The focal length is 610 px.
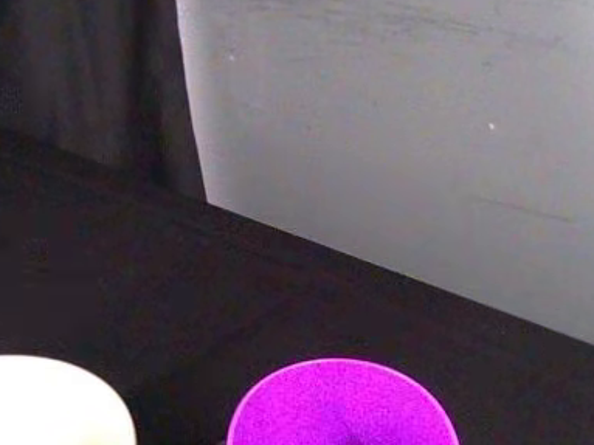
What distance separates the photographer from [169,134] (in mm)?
875

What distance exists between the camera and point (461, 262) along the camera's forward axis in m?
0.778

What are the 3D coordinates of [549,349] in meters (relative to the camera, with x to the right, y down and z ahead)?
(0.161, 0.081, 0.385)

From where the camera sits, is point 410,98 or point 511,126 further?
point 410,98

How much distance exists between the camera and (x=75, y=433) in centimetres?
25.8

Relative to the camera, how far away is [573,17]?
60.4 cm

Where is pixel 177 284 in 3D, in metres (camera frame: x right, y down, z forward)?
(-0.091, 0.047, 0.463)

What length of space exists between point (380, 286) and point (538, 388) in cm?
13.7

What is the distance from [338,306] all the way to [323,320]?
20 mm

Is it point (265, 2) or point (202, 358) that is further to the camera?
point (265, 2)

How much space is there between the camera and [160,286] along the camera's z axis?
461mm

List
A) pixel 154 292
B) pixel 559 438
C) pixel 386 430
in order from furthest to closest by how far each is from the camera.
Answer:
pixel 154 292 → pixel 559 438 → pixel 386 430

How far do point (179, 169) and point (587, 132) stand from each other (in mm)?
540

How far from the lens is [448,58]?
697 millimetres

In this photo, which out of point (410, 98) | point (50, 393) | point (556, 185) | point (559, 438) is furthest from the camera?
point (410, 98)

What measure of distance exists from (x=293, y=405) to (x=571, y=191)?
0.589m

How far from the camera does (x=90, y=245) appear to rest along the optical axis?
0.516m

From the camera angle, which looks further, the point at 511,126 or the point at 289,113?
the point at 289,113

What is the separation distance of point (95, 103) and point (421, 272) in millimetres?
526

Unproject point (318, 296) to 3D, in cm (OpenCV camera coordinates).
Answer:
(1.6, 5.4, 44.3)

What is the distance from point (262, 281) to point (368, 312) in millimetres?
86

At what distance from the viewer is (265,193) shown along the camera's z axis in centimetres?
95.6

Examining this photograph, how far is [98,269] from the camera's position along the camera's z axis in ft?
1.583
